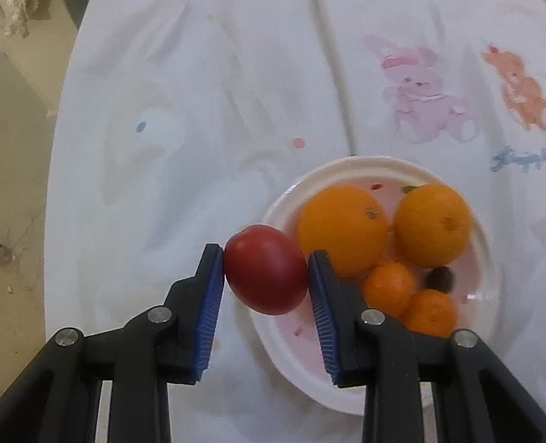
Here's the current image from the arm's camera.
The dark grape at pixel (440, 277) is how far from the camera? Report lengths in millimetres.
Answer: 217
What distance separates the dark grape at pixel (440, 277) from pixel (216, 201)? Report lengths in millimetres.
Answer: 184
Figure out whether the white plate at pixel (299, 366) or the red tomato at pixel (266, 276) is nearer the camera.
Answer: red tomato
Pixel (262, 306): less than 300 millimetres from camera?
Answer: yes
